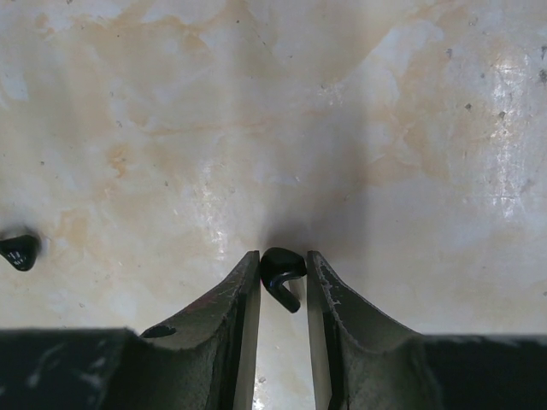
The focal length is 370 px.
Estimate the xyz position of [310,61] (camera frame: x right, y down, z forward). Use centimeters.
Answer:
(1.3, -4.9, 12.5)

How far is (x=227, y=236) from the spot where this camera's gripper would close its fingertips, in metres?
0.027

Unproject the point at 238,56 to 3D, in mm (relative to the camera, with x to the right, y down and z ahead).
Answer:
(-12, -53, 132)

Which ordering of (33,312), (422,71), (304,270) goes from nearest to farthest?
(422,71)
(304,270)
(33,312)

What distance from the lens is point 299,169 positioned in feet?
0.458

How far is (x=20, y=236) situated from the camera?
7.35 inches

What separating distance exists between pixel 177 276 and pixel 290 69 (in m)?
0.105

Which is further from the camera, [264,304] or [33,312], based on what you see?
[33,312]

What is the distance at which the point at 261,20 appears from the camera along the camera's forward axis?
0.126 m

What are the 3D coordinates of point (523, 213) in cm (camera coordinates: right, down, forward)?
(8.6, 0.3, 12.2)

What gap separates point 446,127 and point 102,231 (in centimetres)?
15.5

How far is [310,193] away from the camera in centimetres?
14.2

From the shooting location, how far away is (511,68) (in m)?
0.109

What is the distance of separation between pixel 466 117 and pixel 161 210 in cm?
12.5

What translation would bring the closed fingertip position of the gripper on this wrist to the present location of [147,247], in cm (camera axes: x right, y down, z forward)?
(-6.2, -0.2, 2.5)

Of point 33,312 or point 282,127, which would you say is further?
point 33,312

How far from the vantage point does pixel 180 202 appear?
0.524 feet

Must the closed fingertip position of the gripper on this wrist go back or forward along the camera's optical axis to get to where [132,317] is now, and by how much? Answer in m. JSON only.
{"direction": "forward", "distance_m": 0.043}

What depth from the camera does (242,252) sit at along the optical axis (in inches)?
6.29

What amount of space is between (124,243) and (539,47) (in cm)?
17.8

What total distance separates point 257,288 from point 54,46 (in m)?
0.125

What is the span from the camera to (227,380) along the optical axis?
73 mm

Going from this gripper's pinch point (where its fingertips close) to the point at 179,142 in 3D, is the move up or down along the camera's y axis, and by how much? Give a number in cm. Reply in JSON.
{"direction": "up", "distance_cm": 4.7}

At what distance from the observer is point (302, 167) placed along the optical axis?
0.456 feet

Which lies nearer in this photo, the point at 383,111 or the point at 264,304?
the point at 383,111

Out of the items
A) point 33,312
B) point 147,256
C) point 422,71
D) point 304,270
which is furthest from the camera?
point 33,312

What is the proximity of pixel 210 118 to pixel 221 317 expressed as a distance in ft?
0.278
